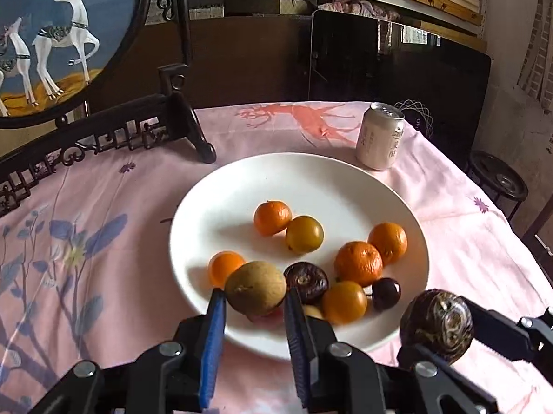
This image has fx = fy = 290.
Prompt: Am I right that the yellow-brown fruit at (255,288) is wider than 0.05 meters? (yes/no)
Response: No

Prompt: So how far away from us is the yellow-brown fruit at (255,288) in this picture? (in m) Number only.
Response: 0.114

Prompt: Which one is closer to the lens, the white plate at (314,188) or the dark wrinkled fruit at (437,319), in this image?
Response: dark wrinkled fruit

